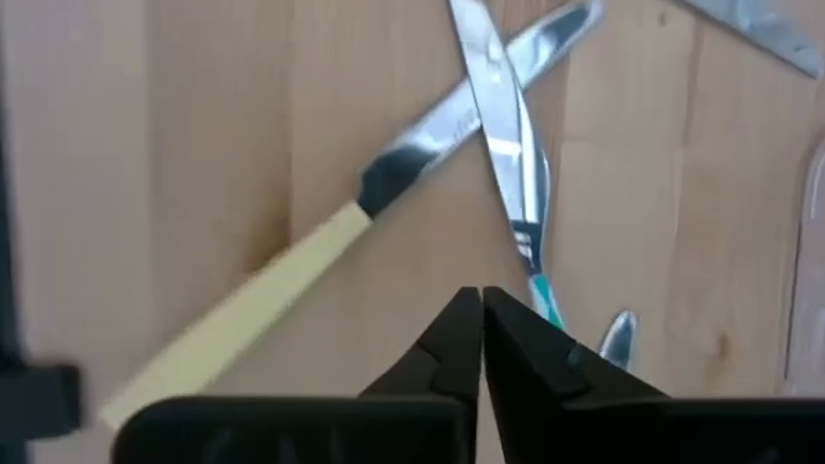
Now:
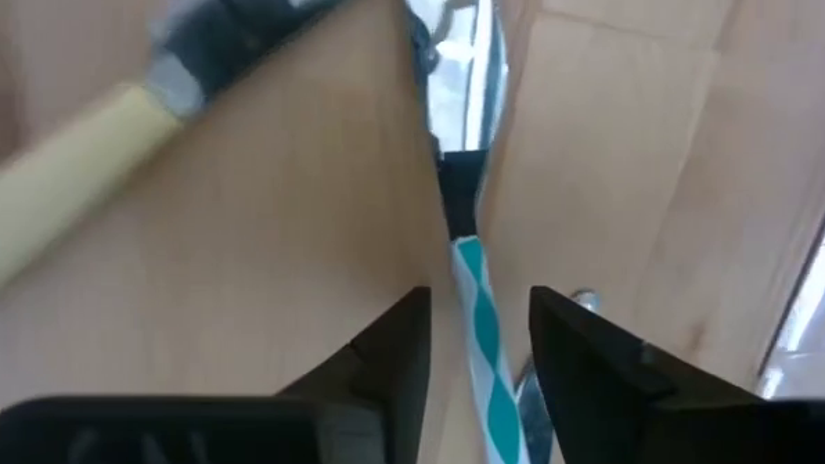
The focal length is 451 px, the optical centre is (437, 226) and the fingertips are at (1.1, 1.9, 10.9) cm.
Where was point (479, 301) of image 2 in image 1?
[550, 316]
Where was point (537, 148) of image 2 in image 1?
[575, 220]
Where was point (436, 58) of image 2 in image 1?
[501, 167]
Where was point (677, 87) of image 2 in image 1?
[661, 173]
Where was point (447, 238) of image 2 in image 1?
[526, 282]
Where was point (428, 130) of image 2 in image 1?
[505, 213]
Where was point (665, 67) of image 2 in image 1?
[650, 161]
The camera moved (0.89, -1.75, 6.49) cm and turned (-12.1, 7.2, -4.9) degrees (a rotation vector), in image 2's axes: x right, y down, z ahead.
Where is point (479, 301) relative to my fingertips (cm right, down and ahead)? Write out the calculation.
Same point in image 1: (550, 316)
Lens distortion: small
Corrected for the turn = (550, 316) rotated by (12.1, -7.2, 4.9) degrees = (486, 225)
Disparity in y = 225 - 301 = -76 px
Pixels from centre = 225 - 226 = -1 px
Depth = (focal length * move down - pixels from centre * move ahead) / disparity = (451 * (-1.75) - (-1) * 6.49) / (-76) = (-789.25 - (-6.49)) / (-76) = -782.76 / (-76) = 10.3 cm
Right of the camera = (x - centre x) * depth / focal length = (479 - 437) * 10.3 / 451 = 1.0 cm
Down from the camera = (y - centre y) * depth / focal length = (301 - 226) * 10.3 / 451 = 1.7 cm
From the fingertips = (right, down, depth) - fingertips = (1.0, 1.7, 10.3) - (1.1, 1.9, 10.9) = (-0.1, -0.2, -0.6) cm
If I closed now, would that point be between the fingertips? yes
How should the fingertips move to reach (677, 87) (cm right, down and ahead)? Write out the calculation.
Same point in image 1: (661, 173)
Lens distortion: small
Corrected for the turn = (661, 173) rotated by (12.1, -7.2, 4.9) degrees = (610, 95)
Disparity in x = 610 - 677 = -67 px
Pixels from centre = 610 - 437 = 173 px
Depth = (focal length * move right - pixels from centre * move ahead) / disparity = (451 * 0.89 - 173 * 6.49) / (-67) = (401.39 - 1122.77) / (-67) = -721.38 / (-67) = 10.8 cm
Right of the camera = (x - centre x) * depth / focal length = (677 - 437) * 10.8 / 451 = 5.7 cm
Down from the camera = (y - centre y) * depth / focal length = (87 - 226) * 10.8 / 451 = -3.3 cm
From the fingertips = (right, down, depth) - fingertips = (5.7, -3.3, 10.8) - (1.1, 1.9, 10.9) = (4.6, -5.2, -0.1) cm
If I closed now, would that point be between the fingertips? no
